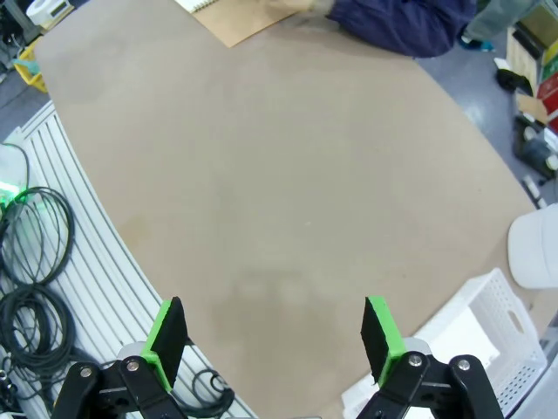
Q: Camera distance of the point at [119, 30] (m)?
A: about 0.520m
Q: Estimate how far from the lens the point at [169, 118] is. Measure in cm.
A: about 47.7cm
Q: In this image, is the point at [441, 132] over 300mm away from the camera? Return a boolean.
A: true
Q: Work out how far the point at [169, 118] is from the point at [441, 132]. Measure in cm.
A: about 45.6cm
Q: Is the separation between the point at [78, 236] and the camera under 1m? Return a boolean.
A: true
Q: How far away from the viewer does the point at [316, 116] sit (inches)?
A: about 19.0in
